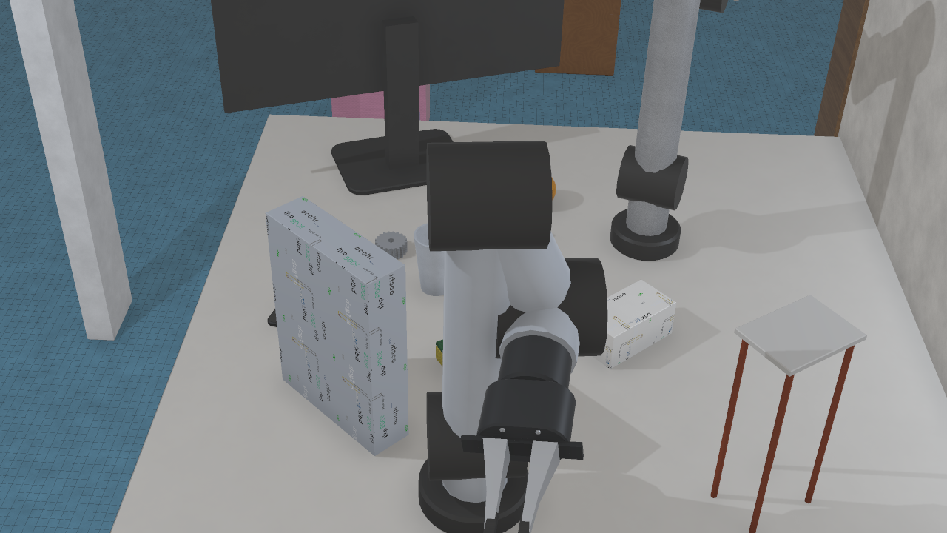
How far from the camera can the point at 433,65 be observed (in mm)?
1983

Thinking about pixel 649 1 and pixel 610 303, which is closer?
pixel 610 303

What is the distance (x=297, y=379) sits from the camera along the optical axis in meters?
1.579

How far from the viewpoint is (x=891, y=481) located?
1483 mm

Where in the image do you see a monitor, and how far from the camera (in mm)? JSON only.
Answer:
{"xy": [376, 58], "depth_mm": 1941}

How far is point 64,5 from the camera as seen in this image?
255.8 cm

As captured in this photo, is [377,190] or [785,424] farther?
[377,190]

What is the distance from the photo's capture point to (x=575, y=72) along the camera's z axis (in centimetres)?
421.6

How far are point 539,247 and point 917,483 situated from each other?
2.237 feet

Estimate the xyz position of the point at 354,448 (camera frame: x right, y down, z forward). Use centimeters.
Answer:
(-15.5, 23.5, 151.2)

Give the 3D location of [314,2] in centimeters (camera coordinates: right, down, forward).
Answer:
(-25.2, -41.8, 184.7)

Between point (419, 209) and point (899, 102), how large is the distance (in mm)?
793

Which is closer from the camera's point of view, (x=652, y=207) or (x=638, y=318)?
(x=638, y=318)

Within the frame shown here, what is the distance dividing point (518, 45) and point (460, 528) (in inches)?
37.08

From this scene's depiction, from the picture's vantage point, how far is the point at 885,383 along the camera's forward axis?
1632 millimetres

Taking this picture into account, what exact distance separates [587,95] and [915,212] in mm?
2402

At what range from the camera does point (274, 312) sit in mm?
1719

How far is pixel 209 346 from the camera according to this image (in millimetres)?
1669
